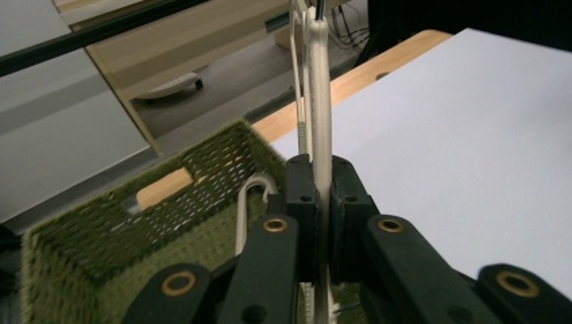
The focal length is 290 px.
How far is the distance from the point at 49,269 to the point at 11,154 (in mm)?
1217

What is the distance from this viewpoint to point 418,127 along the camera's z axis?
0.479 m

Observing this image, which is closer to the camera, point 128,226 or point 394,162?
point 128,226

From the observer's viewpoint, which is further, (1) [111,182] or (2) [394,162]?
(1) [111,182]

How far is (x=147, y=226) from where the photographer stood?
370mm

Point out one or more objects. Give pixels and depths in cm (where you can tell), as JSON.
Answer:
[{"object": "hanger", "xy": [321, 87]}, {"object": "basket", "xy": [88, 236], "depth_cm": 33.0}]

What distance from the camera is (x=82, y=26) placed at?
1.074 meters

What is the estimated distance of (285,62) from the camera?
1995mm

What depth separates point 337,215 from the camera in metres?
0.080

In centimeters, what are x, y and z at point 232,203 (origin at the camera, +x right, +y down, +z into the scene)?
(-7.8, 5.9, 42.4)

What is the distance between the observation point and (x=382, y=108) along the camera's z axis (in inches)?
20.86

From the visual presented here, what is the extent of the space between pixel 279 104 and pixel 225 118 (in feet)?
1.035

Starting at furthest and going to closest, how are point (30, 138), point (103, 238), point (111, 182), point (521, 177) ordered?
point (111, 182)
point (30, 138)
point (521, 177)
point (103, 238)

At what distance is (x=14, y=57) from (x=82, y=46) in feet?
0.534

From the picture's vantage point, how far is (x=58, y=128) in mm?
1200

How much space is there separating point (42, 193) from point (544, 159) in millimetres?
1702

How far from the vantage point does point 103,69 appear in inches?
47.90

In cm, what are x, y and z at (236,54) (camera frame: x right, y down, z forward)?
(-37.4, -80.9, 220.2)
